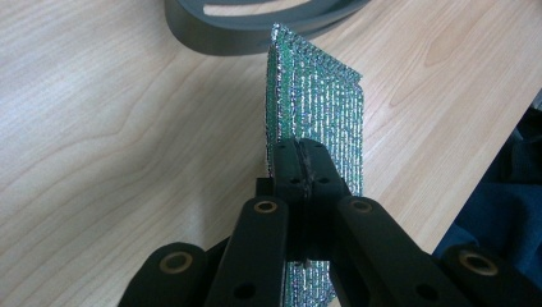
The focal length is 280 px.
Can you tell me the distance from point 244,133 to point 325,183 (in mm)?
113

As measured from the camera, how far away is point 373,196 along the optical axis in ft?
0.736

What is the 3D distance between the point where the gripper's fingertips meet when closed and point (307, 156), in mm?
15

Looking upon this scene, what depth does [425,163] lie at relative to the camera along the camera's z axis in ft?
0.804

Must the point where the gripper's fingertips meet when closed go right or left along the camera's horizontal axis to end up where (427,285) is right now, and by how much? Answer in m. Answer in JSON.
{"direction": "right", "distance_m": 0.018}

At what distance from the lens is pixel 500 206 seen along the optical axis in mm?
305

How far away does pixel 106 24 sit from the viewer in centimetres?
16.1

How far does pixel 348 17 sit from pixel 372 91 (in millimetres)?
62

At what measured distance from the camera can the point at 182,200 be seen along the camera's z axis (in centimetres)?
17.3

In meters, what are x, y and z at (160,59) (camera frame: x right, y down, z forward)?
(-0.069, -0.058, 0.171)

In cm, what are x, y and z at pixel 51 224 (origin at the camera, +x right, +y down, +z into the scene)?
(-11.9, 3.8, 14.9)

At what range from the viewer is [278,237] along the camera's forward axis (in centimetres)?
6.3

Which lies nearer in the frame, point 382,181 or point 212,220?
point 212,220

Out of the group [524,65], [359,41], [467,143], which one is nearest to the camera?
[359,41]

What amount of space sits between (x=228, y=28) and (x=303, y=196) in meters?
0.108

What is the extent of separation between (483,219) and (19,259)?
39.9 centimetres

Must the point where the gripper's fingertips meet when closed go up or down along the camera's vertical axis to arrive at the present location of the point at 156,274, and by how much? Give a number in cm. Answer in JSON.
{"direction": "down", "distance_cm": 1.6}

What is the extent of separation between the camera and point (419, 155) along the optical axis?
24.3 centimetres

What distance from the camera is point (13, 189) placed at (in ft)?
0.472

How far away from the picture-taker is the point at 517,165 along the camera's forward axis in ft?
1.137

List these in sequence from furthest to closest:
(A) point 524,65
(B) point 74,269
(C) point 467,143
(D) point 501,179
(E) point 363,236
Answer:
(D) point 501,179, (A) point 524,65, (C) point 467,143, (B) point 74,269, (E) point 363,236

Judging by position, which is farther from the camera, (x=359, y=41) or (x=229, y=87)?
(x=359, y=41)

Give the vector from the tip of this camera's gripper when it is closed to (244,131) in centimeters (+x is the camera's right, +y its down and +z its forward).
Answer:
(-2.7, -2.3, 7.5)

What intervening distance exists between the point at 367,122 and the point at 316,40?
7.6 centimetres

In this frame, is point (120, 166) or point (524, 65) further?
point (524, 65)

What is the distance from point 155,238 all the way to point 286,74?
12.3cm

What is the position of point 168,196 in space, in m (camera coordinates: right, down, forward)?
(-0.063, 0.026, 0.170)
